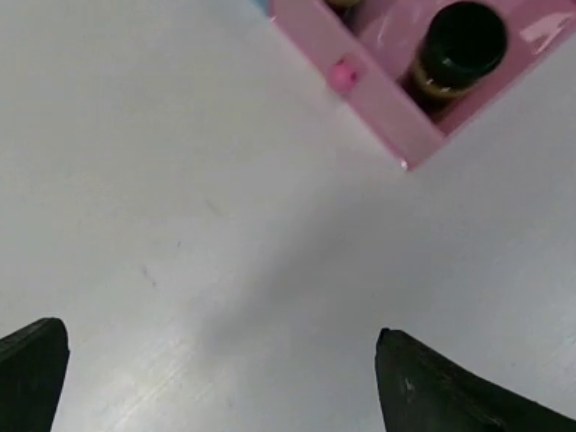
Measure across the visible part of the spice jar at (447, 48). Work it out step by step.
Real span ≈ 3.6 cm
Opposite edges: (429, 28), (477, 81)
Span in pixels = √((477 − 429)² + (81 − 28)²) = 72 px
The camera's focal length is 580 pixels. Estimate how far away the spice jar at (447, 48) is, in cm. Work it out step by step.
Depth = focal length × real span / span in pixels = 580 × 3.6 / 72 = 29.0 cm
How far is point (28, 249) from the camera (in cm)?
39.9
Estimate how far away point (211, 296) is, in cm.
39.4
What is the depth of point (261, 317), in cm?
39.2
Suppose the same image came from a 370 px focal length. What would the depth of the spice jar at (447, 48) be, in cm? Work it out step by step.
Depth = focal length × real span / span in pixels = 370 × 3.6 / 72 = 18.5 cm
